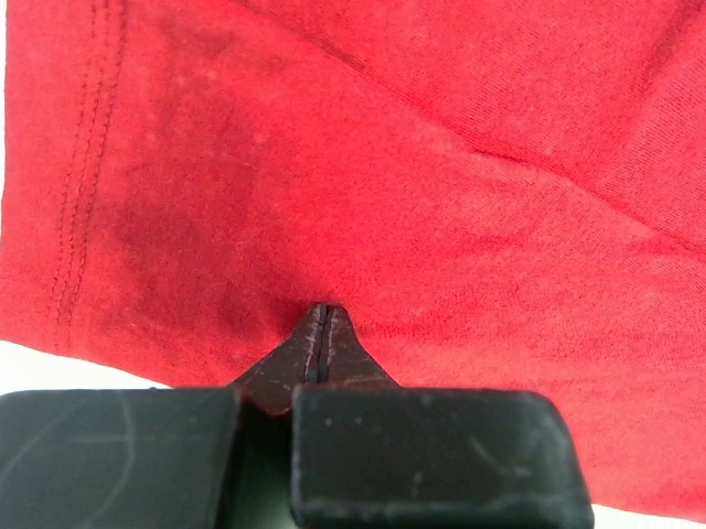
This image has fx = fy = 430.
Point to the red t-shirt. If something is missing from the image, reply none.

(386, 165)

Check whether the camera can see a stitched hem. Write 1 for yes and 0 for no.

1

